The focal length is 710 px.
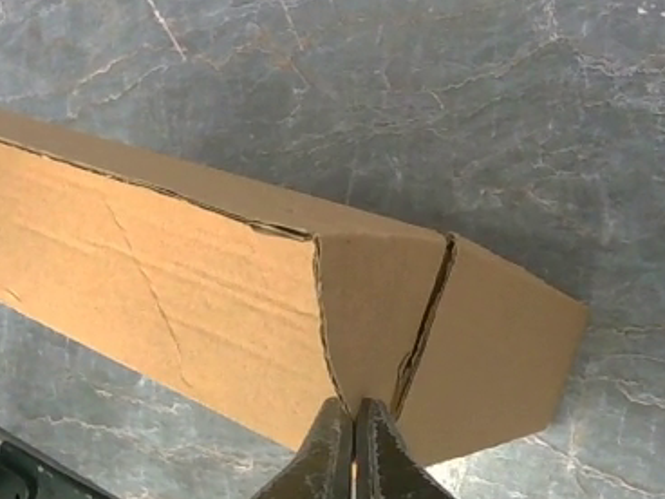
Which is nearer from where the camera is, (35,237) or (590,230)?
(35,237)

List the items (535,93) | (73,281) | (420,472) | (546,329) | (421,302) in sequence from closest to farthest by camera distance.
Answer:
(420,472), (421,302), (73,281), (546,329), (535,93)

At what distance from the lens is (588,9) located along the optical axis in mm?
328

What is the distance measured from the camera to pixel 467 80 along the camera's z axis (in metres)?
0.36

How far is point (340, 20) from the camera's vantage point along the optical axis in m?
0.40

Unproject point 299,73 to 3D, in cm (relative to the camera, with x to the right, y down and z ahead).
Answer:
(-1.8, -9.9, 41.1)

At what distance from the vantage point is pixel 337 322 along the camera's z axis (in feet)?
0.48

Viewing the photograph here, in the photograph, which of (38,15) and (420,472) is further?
(38,15)

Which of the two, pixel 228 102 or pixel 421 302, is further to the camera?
pixel 228 102

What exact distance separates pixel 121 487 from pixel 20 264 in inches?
10.93

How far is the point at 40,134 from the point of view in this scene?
0.847 ft

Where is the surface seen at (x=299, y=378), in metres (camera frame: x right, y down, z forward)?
(-0.008, 0.032, 0.176)

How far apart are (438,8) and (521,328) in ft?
0.64

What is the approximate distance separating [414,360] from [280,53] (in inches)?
11.22

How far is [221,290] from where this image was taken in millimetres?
192

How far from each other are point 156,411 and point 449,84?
0.27 metres

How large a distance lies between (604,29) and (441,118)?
85 mm

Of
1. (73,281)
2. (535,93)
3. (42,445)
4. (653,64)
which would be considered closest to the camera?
(73,281)

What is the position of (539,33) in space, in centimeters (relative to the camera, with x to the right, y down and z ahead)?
(9.8, -10.2, 33.9)

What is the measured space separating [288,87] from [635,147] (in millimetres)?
195

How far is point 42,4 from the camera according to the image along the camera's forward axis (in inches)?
21.06

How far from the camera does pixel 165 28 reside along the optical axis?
18.46 inches

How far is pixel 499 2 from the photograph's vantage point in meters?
0.35
